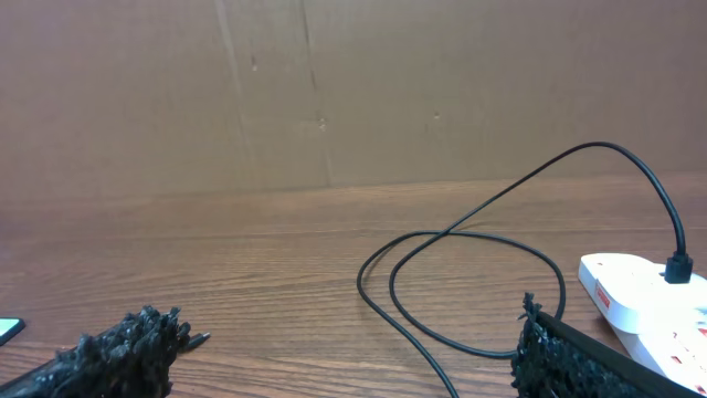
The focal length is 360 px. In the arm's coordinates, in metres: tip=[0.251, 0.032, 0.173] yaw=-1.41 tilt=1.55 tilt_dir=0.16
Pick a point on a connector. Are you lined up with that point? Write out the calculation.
Connector: at (678, 266)
Going straight down, the gripper lands: below the image
Gap right in the image ~ 0.226 m
Gap up in the image ~ 0.142 m
Image right, in the arm's axes = (cos(yaw), sin(yaw)) = (cos(-1.41), sin(-1.41)) = (0.160, -0.987)
Image up, in the arm's axes = (-sin(yaw), cos(yaw)) = (0.987, 0.160)
Move = gap right * image right + gap up * image up = 0.226 * (0.160, -0.987) + 0.142 * (0.987, 0.160) = (0.176, -0.200) m
New position = tip + move = (0.251, 0.032) + (0.176, -0.200) = (0.427, -0.168) m
Distance to move = sqrt(0.176**2 + (-0.200)**2) = 0.266 m
Lined up (within 0.02 m)? 0.266 >= 0.02, so no
